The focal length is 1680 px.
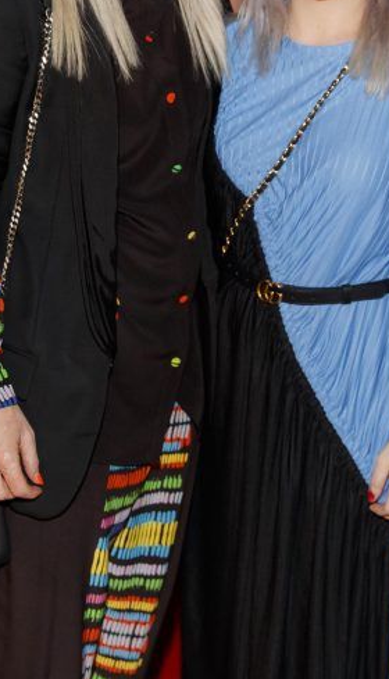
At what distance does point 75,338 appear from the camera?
2.19m

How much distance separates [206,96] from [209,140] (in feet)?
0.25

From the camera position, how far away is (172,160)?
224cm

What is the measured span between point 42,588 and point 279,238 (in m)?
0.58

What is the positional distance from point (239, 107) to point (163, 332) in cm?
33

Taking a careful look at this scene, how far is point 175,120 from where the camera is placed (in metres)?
2.24

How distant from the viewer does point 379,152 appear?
86.1 inches

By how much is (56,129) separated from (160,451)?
492 mm

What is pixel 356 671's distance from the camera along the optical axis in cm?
240

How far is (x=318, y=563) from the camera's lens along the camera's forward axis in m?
2.36

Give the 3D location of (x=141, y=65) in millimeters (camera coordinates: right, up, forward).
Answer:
(-70, 360, 2200)

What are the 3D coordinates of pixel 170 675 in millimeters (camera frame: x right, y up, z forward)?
(-50, -694, 3468)

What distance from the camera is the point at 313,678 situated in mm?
2374

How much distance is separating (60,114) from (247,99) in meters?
0.30

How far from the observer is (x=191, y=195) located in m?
2.29

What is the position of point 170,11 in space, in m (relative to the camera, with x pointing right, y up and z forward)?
(-0.03, 0.45, 2.28)

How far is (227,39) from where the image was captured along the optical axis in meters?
2.35

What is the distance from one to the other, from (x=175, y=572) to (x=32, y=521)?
353mm
